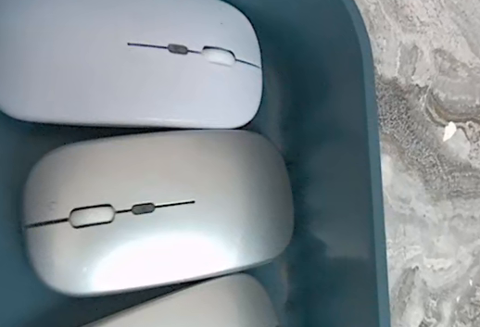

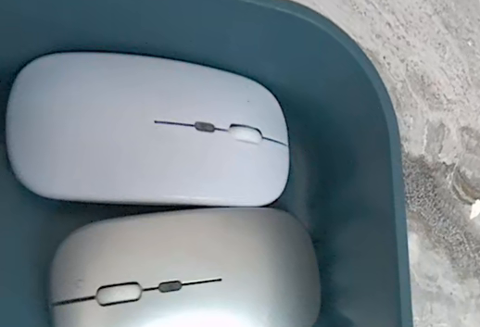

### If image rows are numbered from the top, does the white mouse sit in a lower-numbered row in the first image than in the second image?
yes

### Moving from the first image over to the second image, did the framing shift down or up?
up

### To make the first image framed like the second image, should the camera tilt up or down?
up

